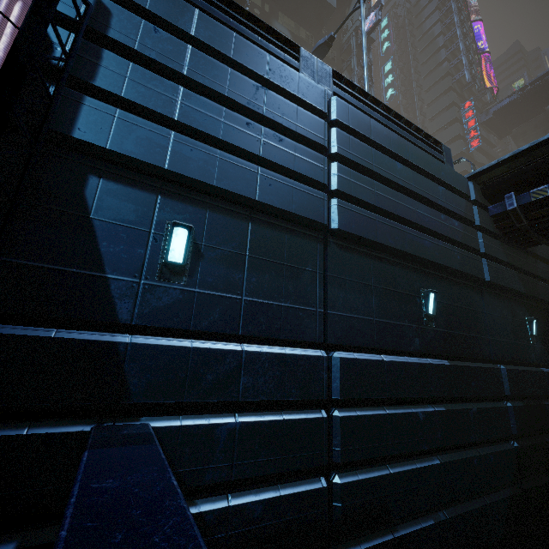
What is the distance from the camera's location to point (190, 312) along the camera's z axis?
398 cm

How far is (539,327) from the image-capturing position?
32.1ft

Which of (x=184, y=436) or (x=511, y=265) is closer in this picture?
(x=184, y=436)

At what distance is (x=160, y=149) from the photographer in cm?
410

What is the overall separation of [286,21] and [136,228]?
37364 millimetres

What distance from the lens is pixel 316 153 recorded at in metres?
5.78

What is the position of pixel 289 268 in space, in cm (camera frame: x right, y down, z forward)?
(27, -10, 502)

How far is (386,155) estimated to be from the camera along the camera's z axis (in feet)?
23.2

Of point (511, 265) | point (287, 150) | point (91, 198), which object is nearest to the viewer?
point (91, 198)

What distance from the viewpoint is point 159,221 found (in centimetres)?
406

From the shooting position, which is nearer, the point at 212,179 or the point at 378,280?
the point at 212,179

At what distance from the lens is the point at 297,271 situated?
16.7ft

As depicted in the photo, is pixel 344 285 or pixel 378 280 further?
pixel 378 280

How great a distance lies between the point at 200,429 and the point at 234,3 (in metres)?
8.44

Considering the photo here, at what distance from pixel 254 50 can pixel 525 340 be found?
11.5m

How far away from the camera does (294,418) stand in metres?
4.17

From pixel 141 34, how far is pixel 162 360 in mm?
5059

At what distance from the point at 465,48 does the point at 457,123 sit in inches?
492

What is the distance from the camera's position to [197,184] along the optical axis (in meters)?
4.33

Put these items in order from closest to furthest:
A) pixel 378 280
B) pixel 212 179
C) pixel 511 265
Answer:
pixel 212 179 < pixel 378 280 < pixel 511 265

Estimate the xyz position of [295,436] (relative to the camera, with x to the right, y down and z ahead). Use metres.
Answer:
(0.31, 2.42, 4.11)

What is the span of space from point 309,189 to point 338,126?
2.27 m

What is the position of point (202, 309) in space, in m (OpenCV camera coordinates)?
(-1.06, 0.52, 4.08)
